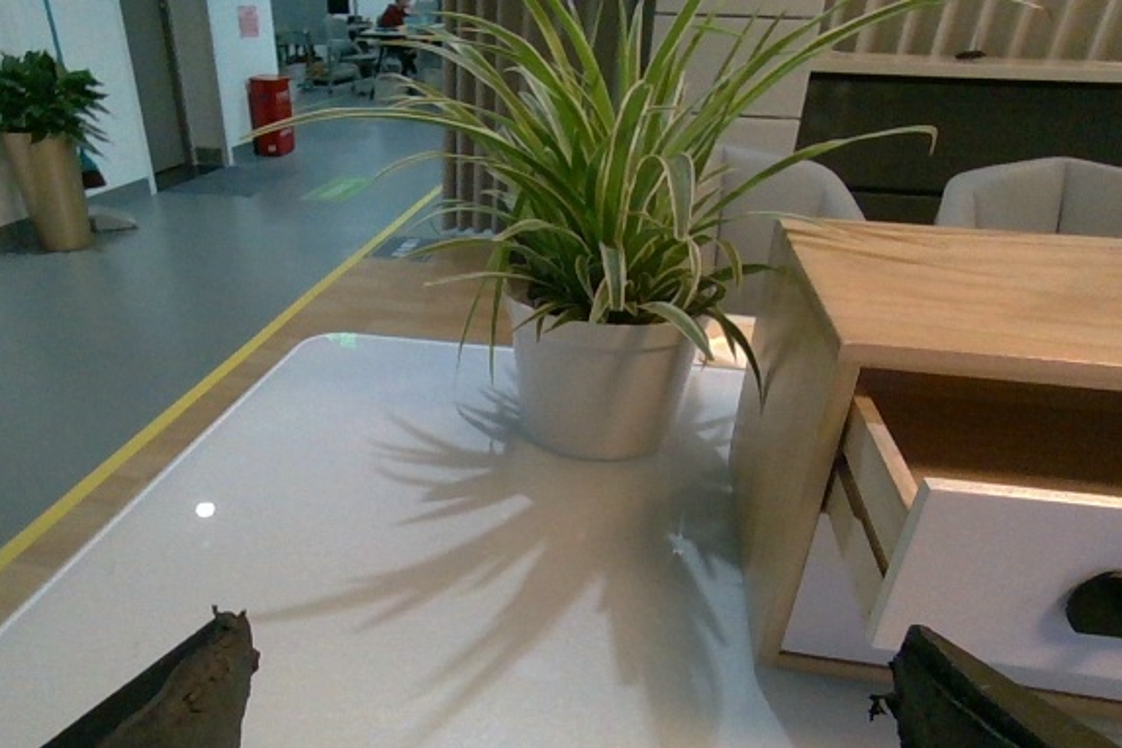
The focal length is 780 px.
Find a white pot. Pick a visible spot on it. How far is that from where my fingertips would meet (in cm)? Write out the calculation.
Where the fingertips would meet: pixel (562, 645), depth ≈ 10.2 cm
White pot: pixel (598, 382), depth ≈ 61.9 cm
Forward = object depth - fingertip depth = 61.9 - 10.2 = 51.7 cm
Right of the fingertips ≈ 7.3 cm
Down from the fingertips ≈ -9.9 cm
Distance = √(forward² + right² + down²) = √(51.7² + 7.3² + (-9.9)²) = 53.1 cm
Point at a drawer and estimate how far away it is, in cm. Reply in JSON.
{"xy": [976, 490], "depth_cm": 26.9}
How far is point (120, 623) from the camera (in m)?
0.493
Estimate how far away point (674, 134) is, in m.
0.554
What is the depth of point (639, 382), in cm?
62.0
